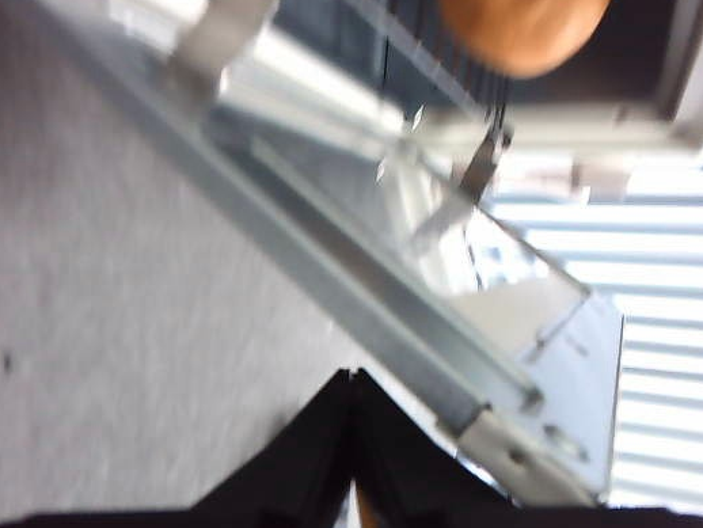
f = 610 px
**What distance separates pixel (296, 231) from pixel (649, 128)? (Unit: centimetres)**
~26.6 cm

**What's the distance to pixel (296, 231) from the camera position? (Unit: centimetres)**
~10.8 cm

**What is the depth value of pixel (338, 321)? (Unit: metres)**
~0.106 m

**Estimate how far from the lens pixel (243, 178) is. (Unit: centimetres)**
~11.2 cm

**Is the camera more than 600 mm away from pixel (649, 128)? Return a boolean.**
false

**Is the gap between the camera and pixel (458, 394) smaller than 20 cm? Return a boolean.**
true

